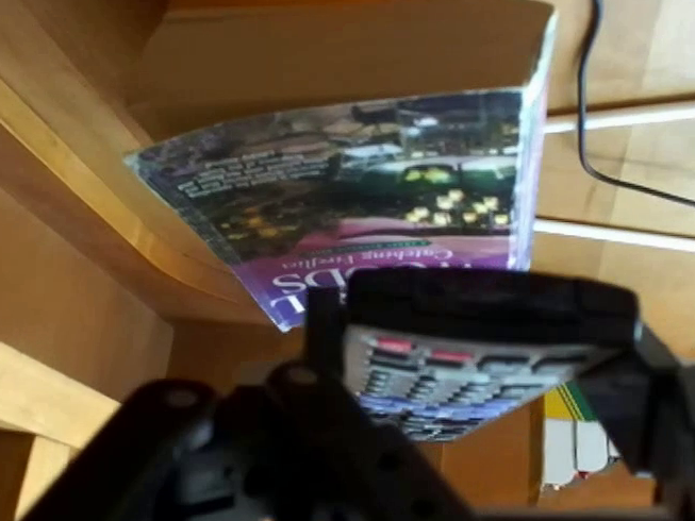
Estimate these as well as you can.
[request] So how far away from us is the spot at pixel (684, 256) in this picture?
[reply] 17.6 inches
[request] Depth of the spot at pixel (431, 82) from the viewer?
[reply] 7.5 inches
[request] The spot at pixel (395, 406) — depth?
[reply] 6.9 inches
[request] Which is closer: the spot at pixel (39, 106), the spot at pixel (561, 409)?
[reply] The spot at pixel (39, 106)
[request] What depth would a depth sensor at the camera report for the spot at pixel (393, 441)?
[reply] 4.0 inches
[request] What's the depth to the spot at pixel (172, 248)?
[reply] 19.6 inches
